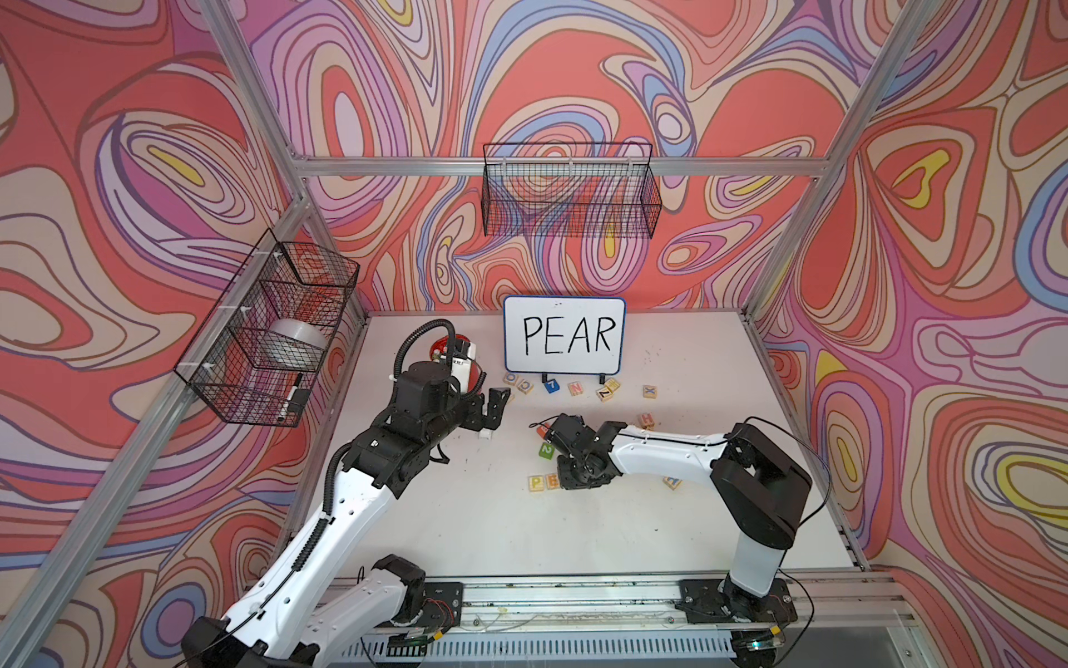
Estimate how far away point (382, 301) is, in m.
1.235
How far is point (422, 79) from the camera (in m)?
0.806
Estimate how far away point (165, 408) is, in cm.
58.5
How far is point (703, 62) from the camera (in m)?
0.789
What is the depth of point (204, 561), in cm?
67.6
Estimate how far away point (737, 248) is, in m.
1.105
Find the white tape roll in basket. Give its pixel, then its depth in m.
(289, 343), 0.708 m
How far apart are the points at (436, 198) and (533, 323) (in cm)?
38.1
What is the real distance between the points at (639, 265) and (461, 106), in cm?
60.1
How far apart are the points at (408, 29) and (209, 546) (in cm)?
97.6
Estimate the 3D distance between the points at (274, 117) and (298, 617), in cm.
89.9
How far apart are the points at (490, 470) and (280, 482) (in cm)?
45.2
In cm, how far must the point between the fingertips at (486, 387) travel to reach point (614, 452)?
25.8
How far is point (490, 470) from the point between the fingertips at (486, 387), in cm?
26.7
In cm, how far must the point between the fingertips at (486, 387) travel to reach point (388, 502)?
29.4
